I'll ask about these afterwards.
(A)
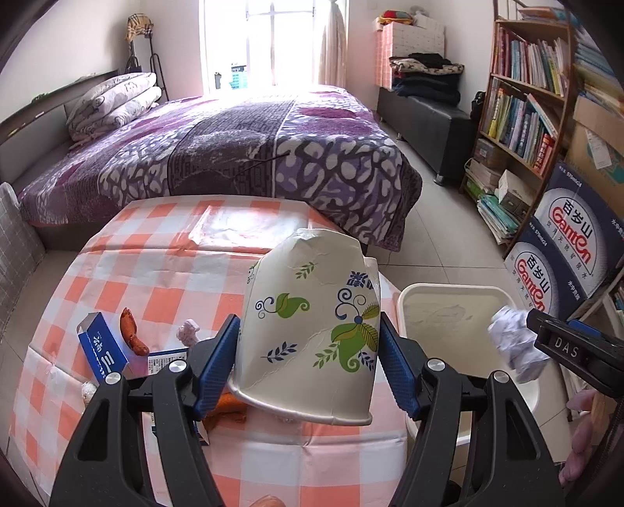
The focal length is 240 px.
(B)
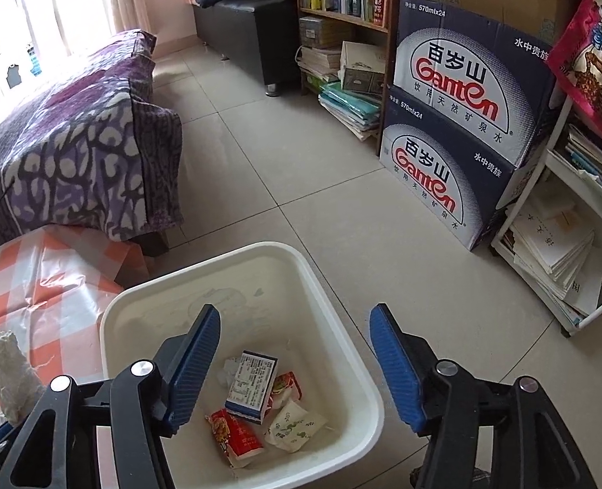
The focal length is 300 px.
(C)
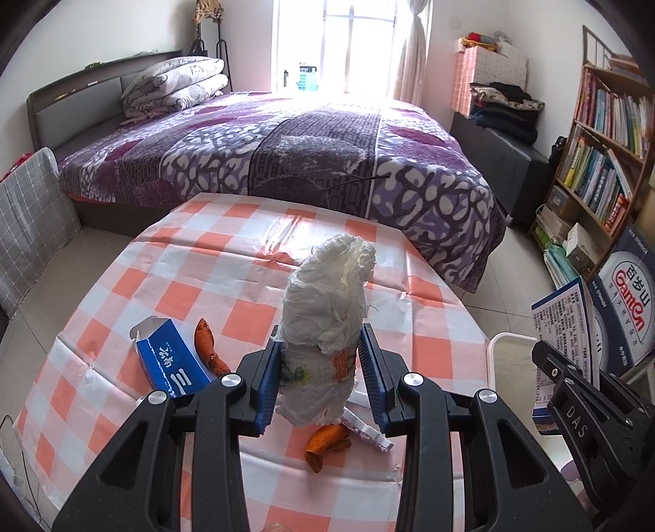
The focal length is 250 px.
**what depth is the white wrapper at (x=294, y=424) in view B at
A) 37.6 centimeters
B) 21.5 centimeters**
A

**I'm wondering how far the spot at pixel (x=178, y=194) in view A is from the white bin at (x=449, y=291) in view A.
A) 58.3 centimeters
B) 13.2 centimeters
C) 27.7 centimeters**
A

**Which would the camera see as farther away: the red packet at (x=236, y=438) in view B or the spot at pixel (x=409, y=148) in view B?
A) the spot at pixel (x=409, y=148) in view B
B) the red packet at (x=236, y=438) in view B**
A

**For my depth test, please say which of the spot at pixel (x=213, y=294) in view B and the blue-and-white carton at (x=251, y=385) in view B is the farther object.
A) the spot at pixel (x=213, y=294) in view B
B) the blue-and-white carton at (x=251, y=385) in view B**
B

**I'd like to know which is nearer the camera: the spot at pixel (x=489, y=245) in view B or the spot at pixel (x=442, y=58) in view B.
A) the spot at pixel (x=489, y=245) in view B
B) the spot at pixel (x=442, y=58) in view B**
B

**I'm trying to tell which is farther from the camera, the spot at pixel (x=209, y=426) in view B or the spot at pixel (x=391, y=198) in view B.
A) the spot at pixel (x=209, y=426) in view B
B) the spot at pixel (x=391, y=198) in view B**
B

